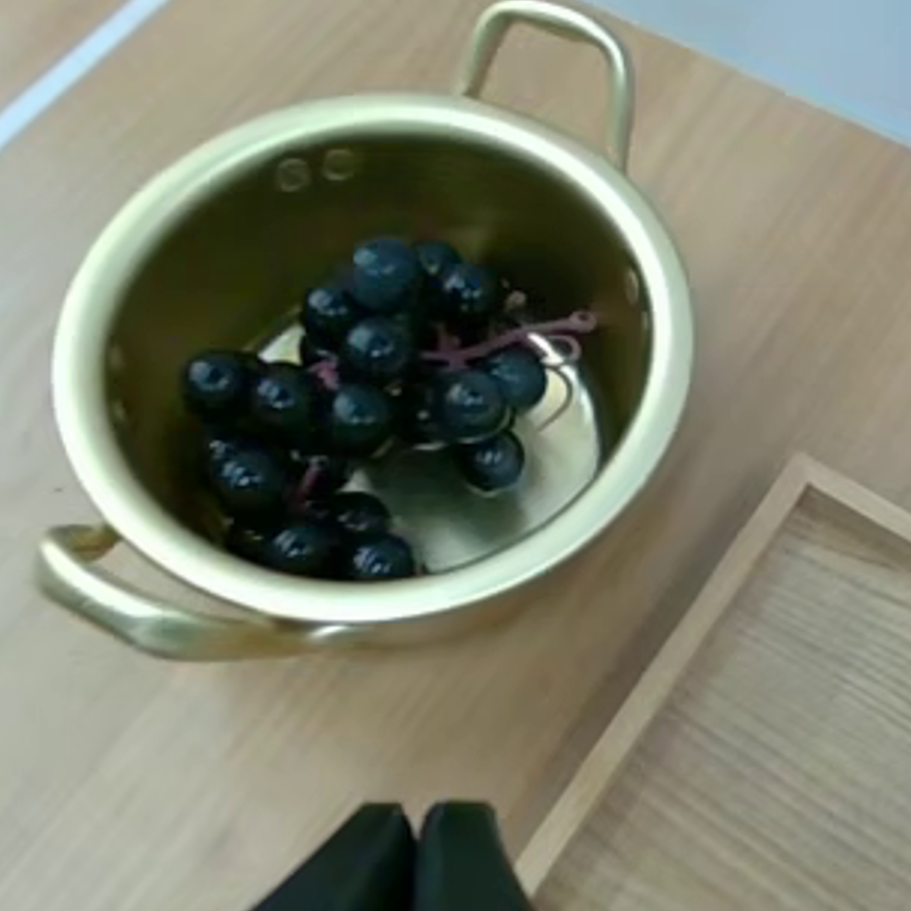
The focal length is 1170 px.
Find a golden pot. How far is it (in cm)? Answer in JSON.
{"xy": [202, 265], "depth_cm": 33.1}
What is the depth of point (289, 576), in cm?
27.6
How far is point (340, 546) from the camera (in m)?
0.300
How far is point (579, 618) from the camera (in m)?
0.339
